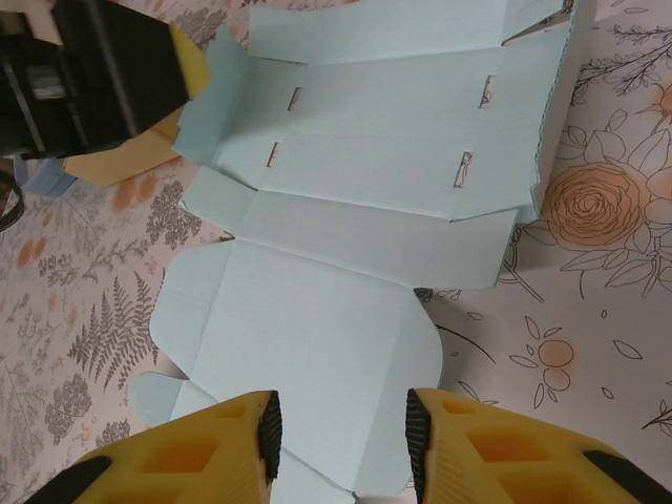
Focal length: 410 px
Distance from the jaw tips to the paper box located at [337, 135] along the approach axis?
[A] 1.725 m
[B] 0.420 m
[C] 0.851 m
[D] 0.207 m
D

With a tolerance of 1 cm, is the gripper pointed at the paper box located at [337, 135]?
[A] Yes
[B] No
B

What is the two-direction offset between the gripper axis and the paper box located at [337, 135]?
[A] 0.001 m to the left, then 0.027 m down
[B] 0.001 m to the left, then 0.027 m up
B

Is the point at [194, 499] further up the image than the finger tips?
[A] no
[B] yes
A

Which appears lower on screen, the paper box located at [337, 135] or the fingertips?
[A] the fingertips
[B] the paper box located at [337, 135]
A

